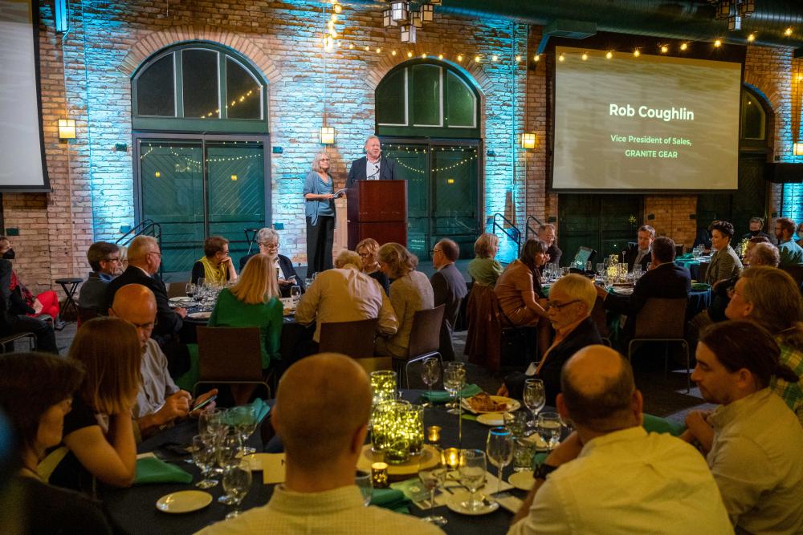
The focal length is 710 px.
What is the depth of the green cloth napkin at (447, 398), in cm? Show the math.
Edge pixels: (421, 399), (481, 389)
Physical size ≈ 27.3 cm
Size in pixels = √((481 - 421)² + (399 - 389)²) = 61 px
Distance = focal length × physical size / size in pixels = 710 × 27.3 / 61 = 317.8 cm
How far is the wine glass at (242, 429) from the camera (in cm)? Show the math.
Edge pixels: (238, 406), (249, 452)
Physical size ≈ 17.7 cm
Size in pixels = √((249 - 238)² + (452 - 406)²) = 47 px
Distance = focal length × physical size / size in pixels = 710 × 17.7 / 47 = 267.4 cm
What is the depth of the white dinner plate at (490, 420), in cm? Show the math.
Edge pixels: (476, 420), (504, 420)
Physical size ≈ 11.5 cm
Size in pixels = 504 - 476 = 28 px
Distance = focal length × physical size / size in pixels = 710 × 11.5 / 28 = 291.6 cm
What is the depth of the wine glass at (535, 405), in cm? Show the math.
Edge pixels: (534, 378), (534, 426)
Physical size ≈ 19.2 cm
Size in pixels = 426 - 378 = 48 px
Distance = focal length × physical size / size in pixels = 710 × 19.2 / 48 = 284.0 cm
